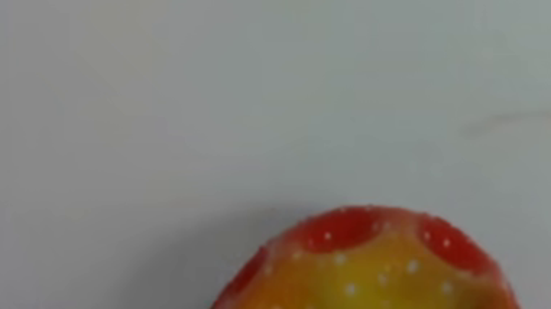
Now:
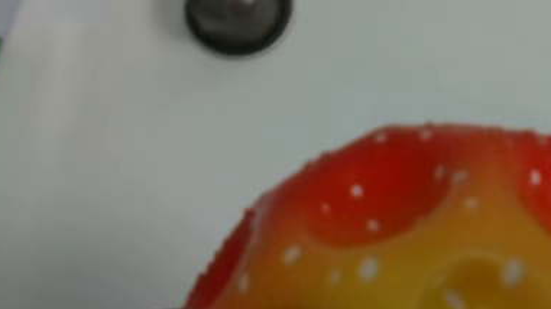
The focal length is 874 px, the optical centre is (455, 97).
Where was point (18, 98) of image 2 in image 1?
out of view
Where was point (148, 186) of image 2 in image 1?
out of view
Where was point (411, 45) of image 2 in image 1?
out of view
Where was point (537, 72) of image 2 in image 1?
out of view
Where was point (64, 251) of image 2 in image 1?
out of view
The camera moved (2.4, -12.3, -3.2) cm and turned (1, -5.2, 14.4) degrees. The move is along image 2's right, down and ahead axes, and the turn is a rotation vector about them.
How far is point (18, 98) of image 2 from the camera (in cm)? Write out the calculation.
In image 1: out of view, so can't triangulate
Estimated depth ≈ 27.5 cm
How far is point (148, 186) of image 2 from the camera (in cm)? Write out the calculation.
In image 1: out of view, so can't triangulate
Estimated depth ≈ 27.0 cm
